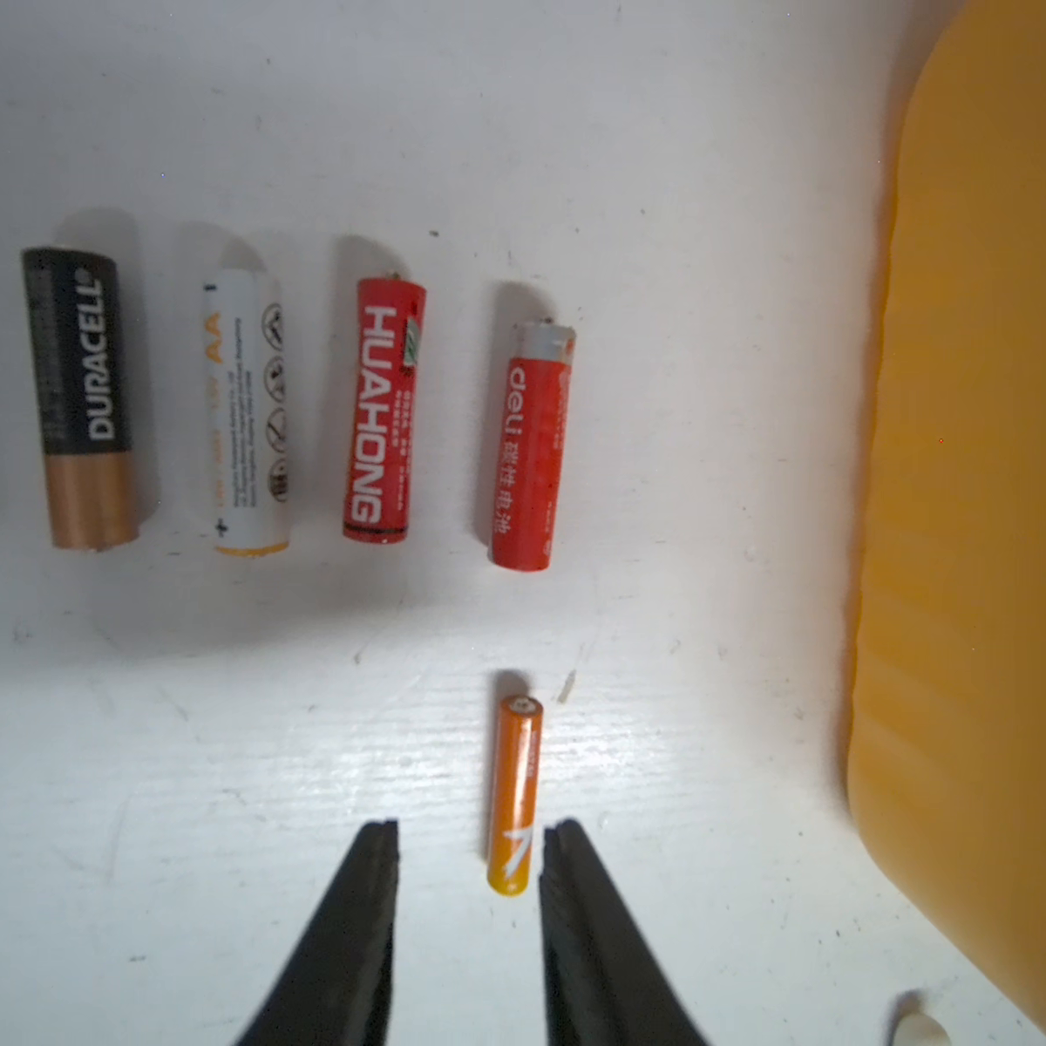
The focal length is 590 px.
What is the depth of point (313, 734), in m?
0.130
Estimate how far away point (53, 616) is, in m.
0.115
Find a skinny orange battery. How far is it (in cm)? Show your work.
Position in the image: (512, 798)
Opposite edges: (506, 895), (522, 695)
Apparent size = sqrt((522 - 506)^2 + (895 - 695)^2) = 201 px
Real size: about 4.4 cm
Distance from the camera = focal length * real size / apparent size = 590 * 4.4 / 201 = 12.9 cm
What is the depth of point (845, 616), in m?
0.157
